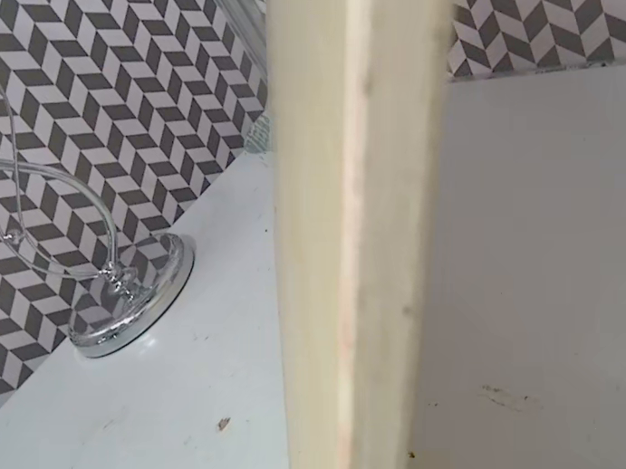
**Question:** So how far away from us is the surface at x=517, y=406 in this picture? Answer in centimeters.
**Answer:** 29.6cm

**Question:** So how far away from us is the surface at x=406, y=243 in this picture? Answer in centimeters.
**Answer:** 6.2cm

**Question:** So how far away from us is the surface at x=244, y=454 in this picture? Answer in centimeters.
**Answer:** 36.7cm

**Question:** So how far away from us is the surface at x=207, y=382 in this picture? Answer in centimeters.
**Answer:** 43.6cm

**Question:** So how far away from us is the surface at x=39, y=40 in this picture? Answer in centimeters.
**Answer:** 64.6cm

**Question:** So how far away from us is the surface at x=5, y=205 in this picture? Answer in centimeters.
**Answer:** 65.1cm

